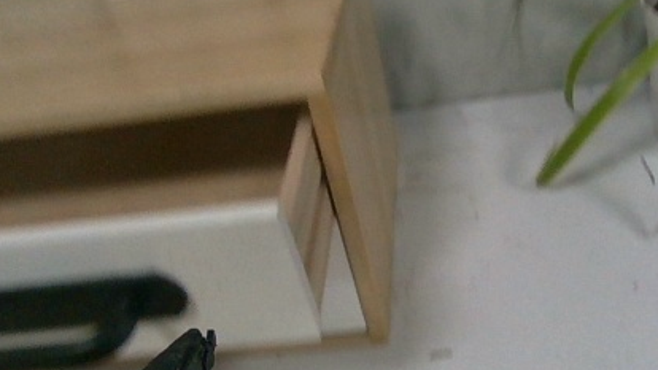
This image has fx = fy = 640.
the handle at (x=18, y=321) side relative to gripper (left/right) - left
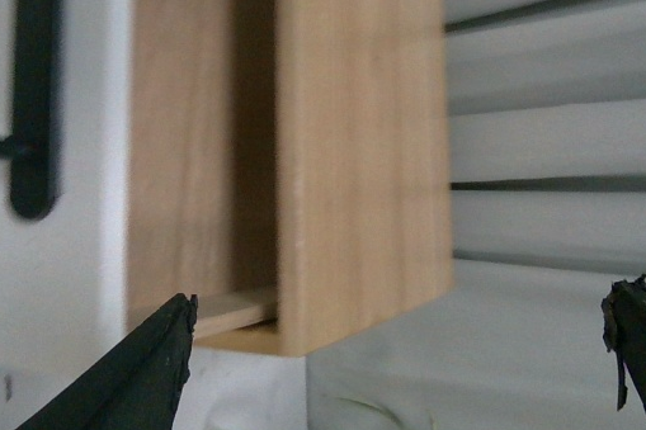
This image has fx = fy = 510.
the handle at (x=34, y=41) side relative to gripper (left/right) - left
